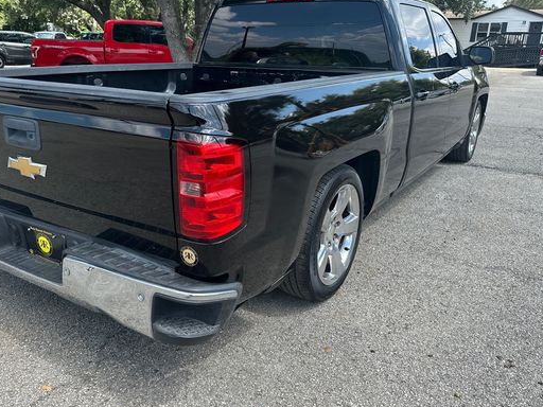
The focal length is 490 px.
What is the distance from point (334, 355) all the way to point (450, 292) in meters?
1.17

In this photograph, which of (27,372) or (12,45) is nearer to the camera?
(27,372)

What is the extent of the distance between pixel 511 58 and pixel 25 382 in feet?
112

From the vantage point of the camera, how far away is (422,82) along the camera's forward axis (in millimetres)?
4043

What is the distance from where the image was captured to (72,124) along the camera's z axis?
221 centimetres

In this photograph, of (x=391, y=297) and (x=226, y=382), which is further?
(x=391, y=297)

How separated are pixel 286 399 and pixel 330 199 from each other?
3.73 ft

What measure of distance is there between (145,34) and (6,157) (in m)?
12.0

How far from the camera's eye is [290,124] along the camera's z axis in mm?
2387

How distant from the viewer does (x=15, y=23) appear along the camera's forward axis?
39.1 m

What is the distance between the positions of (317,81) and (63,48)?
42.1ft

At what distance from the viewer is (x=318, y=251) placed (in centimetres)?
301

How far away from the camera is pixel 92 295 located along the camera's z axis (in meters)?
2.20

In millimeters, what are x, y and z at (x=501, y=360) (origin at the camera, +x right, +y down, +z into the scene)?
(1232, 846, 2730)

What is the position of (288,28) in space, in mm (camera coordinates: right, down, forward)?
(141, -1432, 4031)

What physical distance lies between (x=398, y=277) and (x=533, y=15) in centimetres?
4718

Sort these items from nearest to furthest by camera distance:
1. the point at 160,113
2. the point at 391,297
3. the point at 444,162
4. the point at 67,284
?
the point at 160,113
the point at 67,284
the point at 391,297
the point at 444,162

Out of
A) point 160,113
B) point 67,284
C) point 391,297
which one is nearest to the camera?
point 160,113

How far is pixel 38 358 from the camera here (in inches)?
100

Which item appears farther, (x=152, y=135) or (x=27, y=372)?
(x=27, y=372)

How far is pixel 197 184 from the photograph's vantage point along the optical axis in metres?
1.97

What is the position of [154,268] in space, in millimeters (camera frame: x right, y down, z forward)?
(-522, 290, 2179)

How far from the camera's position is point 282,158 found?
2.35 meters
